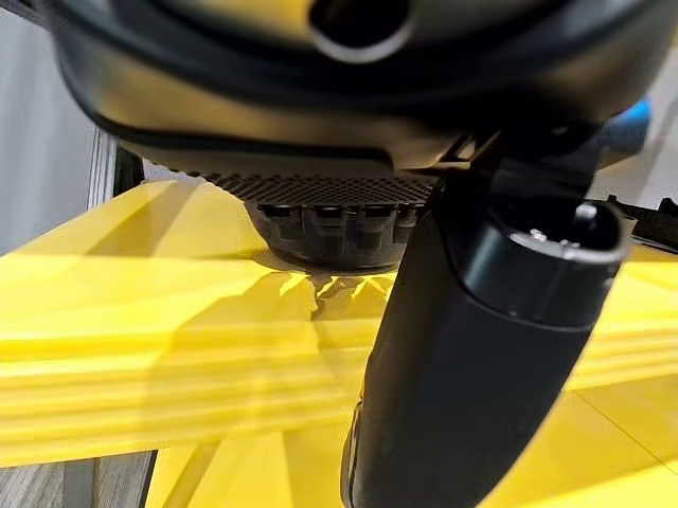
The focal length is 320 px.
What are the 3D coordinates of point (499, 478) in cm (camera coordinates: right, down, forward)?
(3.3, 4.8, 7.2)

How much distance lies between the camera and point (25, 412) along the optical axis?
0.116 m

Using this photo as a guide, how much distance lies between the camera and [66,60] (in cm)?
4.5

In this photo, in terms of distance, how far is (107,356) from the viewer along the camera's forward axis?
11.8cm

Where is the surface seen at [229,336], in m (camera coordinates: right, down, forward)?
(-0.046, 0.025, 0.118)

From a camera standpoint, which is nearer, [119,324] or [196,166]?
[196,166]

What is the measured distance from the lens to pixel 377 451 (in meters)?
0.076

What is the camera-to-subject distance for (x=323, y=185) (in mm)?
77

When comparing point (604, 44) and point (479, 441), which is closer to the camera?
point (604, 44)

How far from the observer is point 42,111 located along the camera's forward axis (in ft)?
2.148

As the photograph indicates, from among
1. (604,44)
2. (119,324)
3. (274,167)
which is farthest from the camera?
(119,324)

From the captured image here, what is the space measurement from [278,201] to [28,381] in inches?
4.41

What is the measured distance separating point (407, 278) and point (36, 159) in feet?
3.228

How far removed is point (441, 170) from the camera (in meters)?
0.064

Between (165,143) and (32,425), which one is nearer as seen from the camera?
(165,143)

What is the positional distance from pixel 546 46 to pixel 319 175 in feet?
0.140

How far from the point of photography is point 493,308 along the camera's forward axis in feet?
0.172

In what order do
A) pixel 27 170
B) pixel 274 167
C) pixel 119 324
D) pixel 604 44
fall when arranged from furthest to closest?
1. pixel 27 170
2. pixel 119 324
3. pixel 274 167
4. pixel 604 44

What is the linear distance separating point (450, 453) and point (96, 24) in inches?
3.68

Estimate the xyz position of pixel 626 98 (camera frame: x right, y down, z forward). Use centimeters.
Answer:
(4.2, -2.6, 4.8)

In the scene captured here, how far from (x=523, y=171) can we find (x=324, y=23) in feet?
0.119

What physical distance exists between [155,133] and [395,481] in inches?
3.53

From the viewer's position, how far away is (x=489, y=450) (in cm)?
6.7
